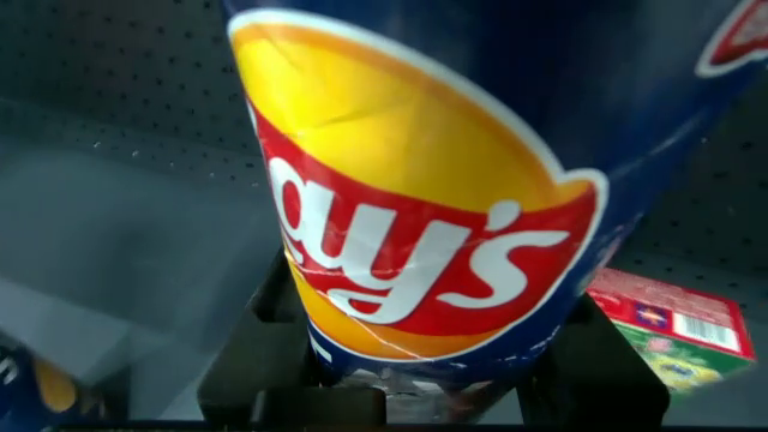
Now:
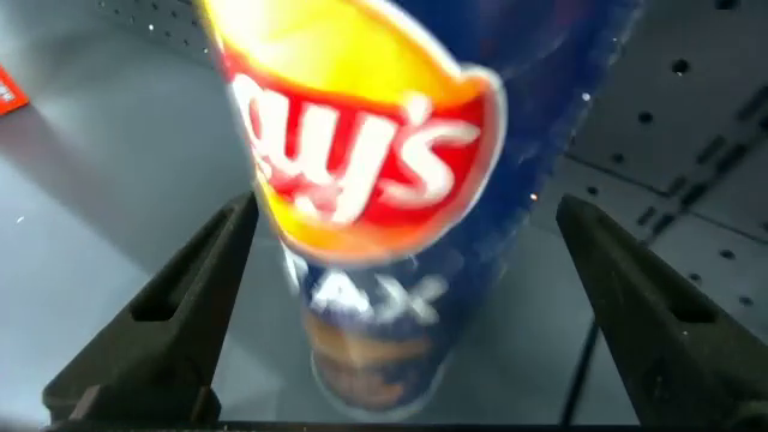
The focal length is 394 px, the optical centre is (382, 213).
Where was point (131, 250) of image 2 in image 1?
[50, 290]
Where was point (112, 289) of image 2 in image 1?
[41, 317]
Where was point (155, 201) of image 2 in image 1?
[61, 254]
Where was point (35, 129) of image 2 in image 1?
out of view
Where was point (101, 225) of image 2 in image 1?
[19, 279]
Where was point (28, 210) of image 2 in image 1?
out of view
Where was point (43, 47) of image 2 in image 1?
out of view
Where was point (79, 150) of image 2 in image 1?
out of view
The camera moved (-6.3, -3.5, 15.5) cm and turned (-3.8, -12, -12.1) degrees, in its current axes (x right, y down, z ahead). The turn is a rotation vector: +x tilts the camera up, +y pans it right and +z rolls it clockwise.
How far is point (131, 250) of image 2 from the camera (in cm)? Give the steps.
In image 1: (50, 290)
Lens distortion: small
With the camera's turn undone = (50, 290) rotated by (3.8, 12, 12.1) degrees = (168, 202)
Disparity in y = 202 - 250 = -48 px
Pixels from centre = 202 - 213 = -11 px
Depth = (focal length * move down - pixels from centre * move ahead) / disparity = (394 * (-3.5) - (-11) * 15.5) / (-48) = (-1379 - (-170.5)) / (-48) = -1208.5 / (-48) = 25.2 cm
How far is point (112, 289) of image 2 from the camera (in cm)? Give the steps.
In image 1: (41, 317)
Lens distortion: small
With the camera's turn undone = (41, 317) rotated by (3.8, 12, 12.1) degrees = (158, 223)
Disparity in y = 223 - 289 = -66 px
Pixels from centre = 223 - 213 = 10 px
Depth = (focal length * move down - pixels from centre * move ahead) / disparity = (394 * (-3.5) - 10 * 15.5) / (-66) = (-1379 - 155) / (-66) = -1534 / (-66) = 23.2 cm
